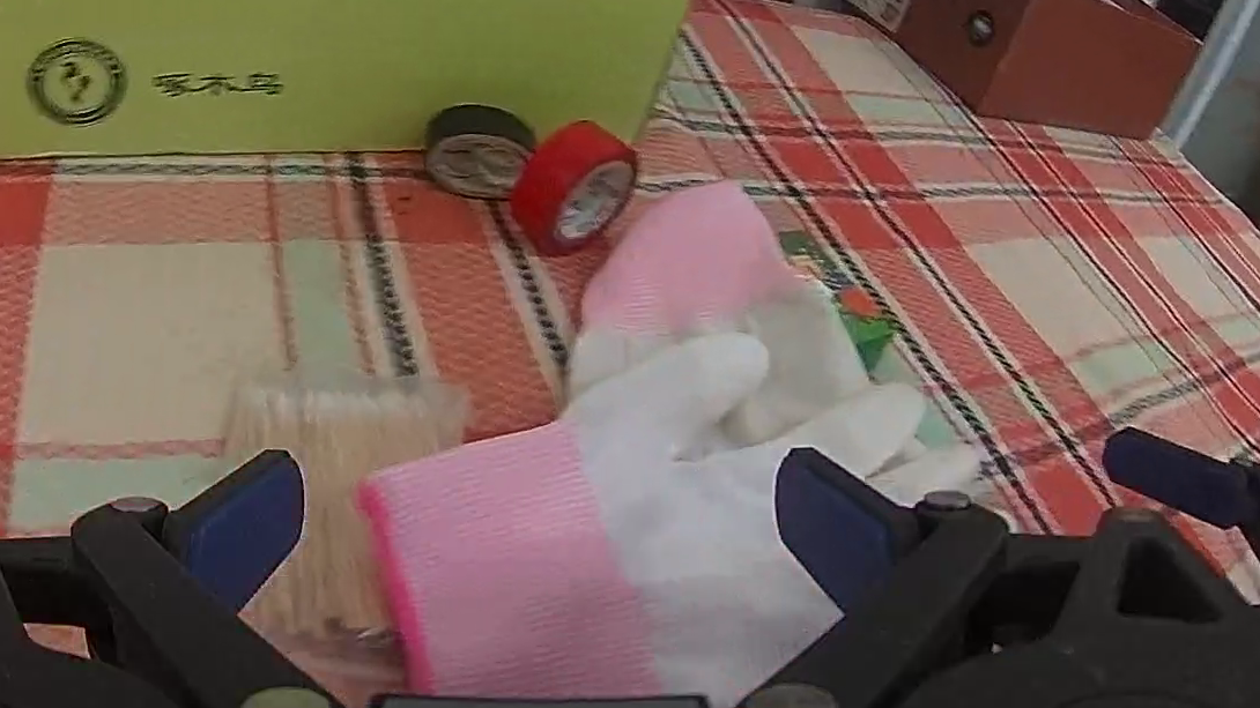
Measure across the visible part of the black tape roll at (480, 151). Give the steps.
Physical size ≈ 3.5 cm
Opposite edges: (451, 192), (497, 109)
Size in pixels = √((497 - 451)² + (192 - 109)²) = 95 px
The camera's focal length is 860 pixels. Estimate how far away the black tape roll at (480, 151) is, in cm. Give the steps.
Distance = focal length × physical size / size in pixels = 860 × 3.5 / 95 = 31.7 cm
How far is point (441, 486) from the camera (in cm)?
18.4
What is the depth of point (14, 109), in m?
0.255
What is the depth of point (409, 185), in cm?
31.5
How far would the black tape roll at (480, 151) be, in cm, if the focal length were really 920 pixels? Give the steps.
Distance = focal length × physical size / size in pixels = 920 × 3.5 / 95 = 33.9 cm
